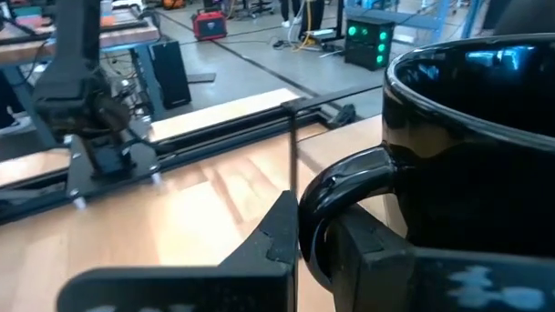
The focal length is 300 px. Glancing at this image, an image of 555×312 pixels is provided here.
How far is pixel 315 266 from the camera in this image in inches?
3.59

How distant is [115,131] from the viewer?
1.341 ft

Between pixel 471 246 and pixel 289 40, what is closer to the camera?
pixel 471 246

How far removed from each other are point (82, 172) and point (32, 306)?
0.658 feet

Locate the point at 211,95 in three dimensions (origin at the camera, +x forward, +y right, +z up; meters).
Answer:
(2.636, -0.584, 0.543)

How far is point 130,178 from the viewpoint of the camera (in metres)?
0.425

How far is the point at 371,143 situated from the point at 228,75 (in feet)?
9.853

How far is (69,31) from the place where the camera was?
0.369 m

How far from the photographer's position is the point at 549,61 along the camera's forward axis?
120 millimetres

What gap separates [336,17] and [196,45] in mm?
2013

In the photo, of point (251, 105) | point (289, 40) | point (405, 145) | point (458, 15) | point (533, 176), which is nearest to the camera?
point (533, 176)

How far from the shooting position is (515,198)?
0.224 ft

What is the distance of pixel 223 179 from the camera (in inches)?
17.78

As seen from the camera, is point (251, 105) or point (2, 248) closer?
point (2, 248)

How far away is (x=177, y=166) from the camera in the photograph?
481 mm

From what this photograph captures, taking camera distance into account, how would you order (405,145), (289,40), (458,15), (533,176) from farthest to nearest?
(289,40) > (458,15) > (405,145) > (533,176)

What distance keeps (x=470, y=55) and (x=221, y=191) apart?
1.174 feet

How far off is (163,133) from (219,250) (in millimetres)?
315

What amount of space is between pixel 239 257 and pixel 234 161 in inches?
17.07

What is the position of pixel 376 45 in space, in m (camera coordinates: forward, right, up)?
(3.001, 1.003, 1.113)

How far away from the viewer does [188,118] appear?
2.041 ft

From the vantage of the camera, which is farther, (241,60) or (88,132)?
(241,60)

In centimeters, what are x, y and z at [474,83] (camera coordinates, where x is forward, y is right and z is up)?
(12.8, 8.5, 3.1)
